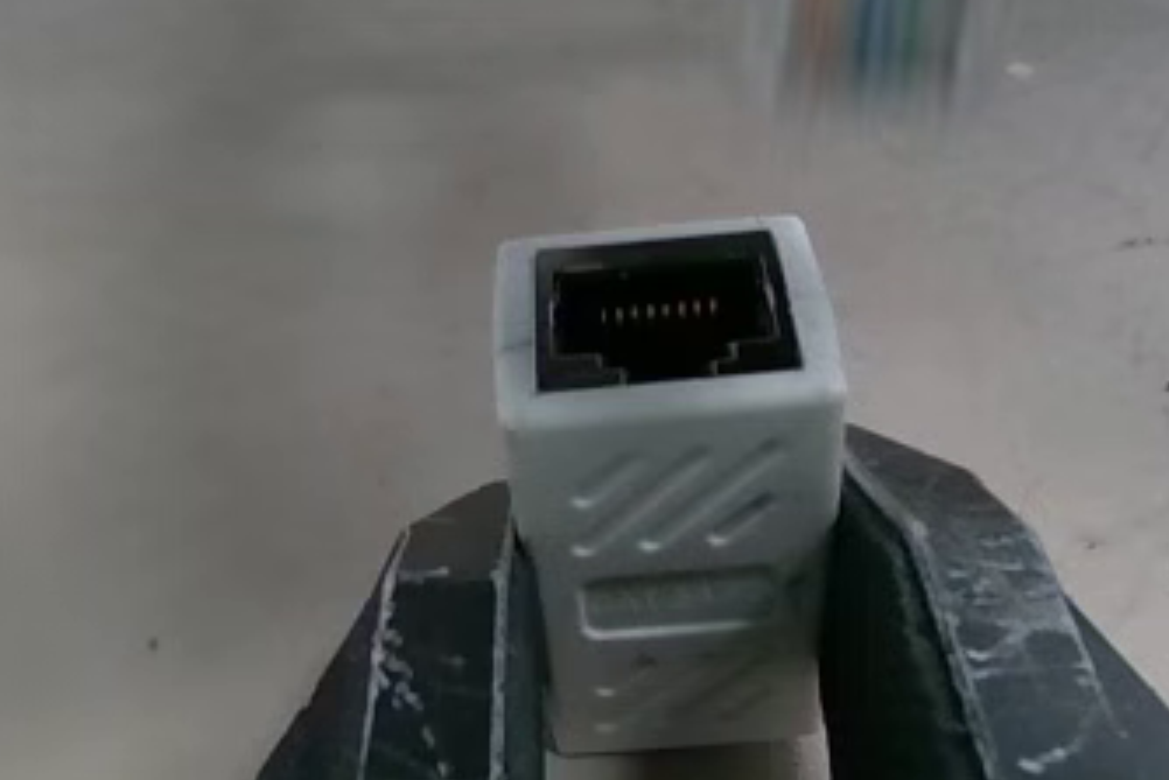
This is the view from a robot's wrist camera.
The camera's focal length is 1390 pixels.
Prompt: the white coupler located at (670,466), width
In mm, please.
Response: 19

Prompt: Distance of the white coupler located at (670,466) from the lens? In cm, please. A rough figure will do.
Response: 8

